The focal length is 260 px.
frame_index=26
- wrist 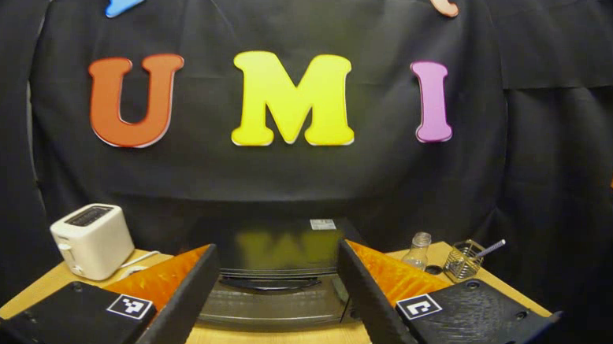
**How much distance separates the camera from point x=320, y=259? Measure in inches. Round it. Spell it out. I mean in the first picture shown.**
thirteen inches

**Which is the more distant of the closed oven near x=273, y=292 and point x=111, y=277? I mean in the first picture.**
point x=111, y=277

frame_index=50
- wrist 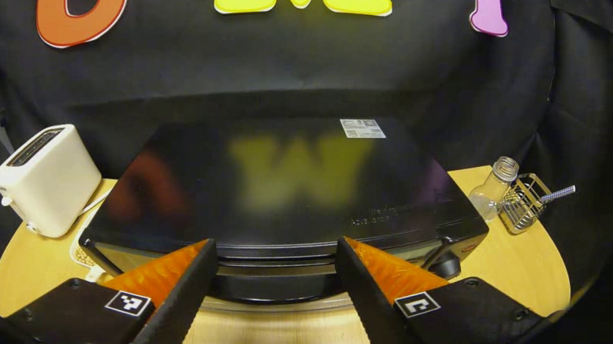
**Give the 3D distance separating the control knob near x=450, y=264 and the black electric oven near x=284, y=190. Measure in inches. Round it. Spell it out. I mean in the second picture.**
six inches

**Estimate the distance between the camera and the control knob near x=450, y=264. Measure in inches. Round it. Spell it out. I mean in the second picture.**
seven inches

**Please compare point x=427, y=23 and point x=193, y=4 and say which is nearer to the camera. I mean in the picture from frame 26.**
point x=193, y=4

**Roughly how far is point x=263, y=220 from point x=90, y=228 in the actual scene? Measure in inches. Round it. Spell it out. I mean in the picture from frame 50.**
five inches

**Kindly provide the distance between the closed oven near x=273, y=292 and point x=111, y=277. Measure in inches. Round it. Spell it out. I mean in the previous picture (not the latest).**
seventeen inches

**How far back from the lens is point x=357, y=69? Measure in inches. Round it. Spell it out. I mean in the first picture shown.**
twenty-five inches

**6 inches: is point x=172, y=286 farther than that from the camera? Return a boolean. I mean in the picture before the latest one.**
false

